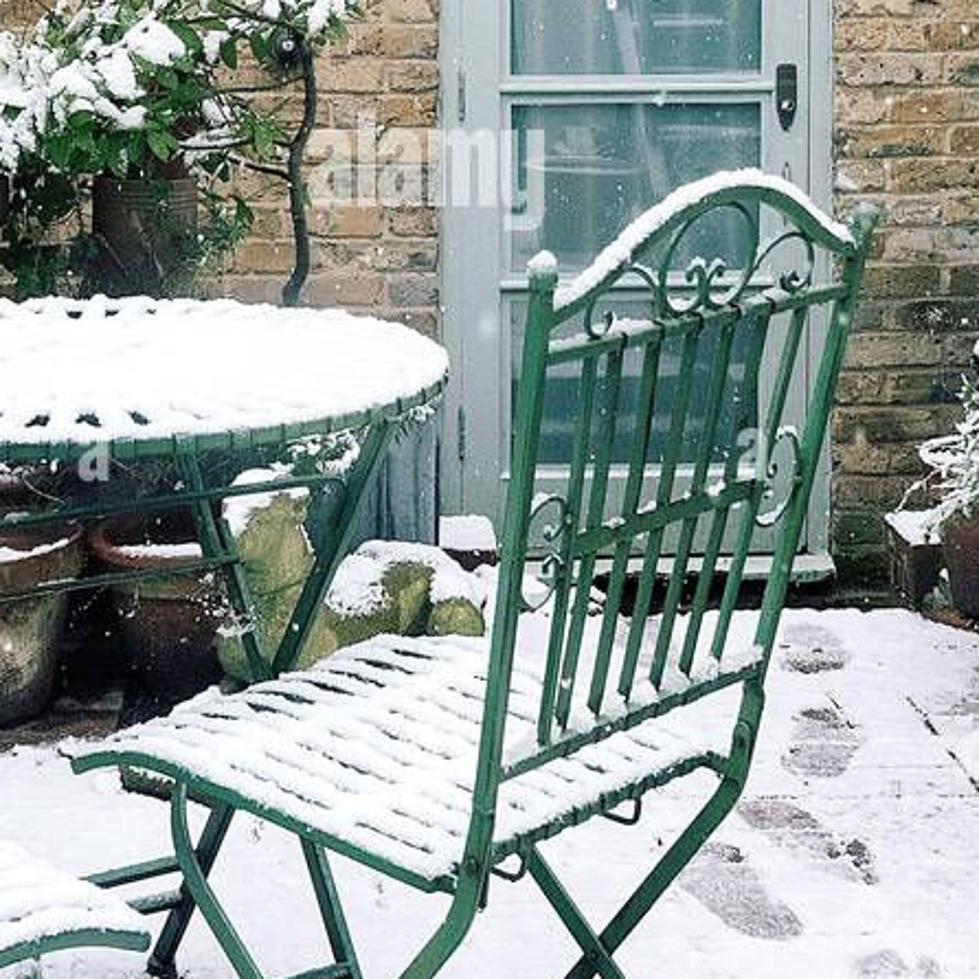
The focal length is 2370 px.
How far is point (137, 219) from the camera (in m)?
4.738
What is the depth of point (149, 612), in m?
4.461
